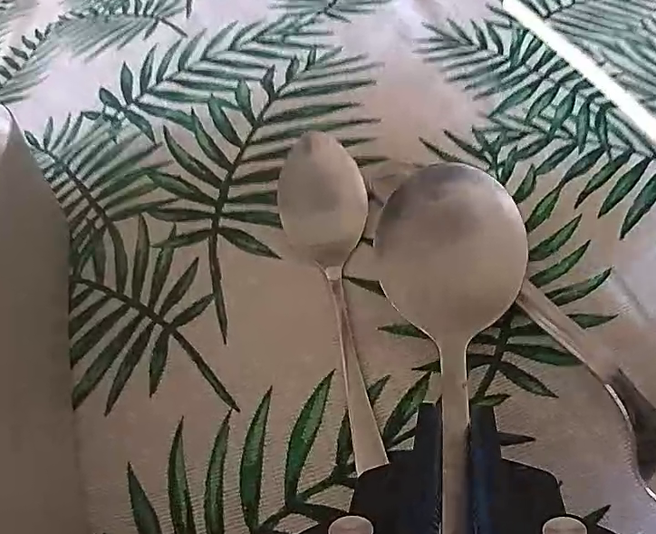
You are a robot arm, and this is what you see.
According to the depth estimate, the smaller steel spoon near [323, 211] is 18.0 cm from the camera.
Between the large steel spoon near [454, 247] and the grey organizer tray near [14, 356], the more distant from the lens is the large steel spoon.
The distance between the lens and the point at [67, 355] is 16.5 cm.
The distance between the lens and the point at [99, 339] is 16.9 cm.
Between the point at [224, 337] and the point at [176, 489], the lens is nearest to the point at [176, 489].
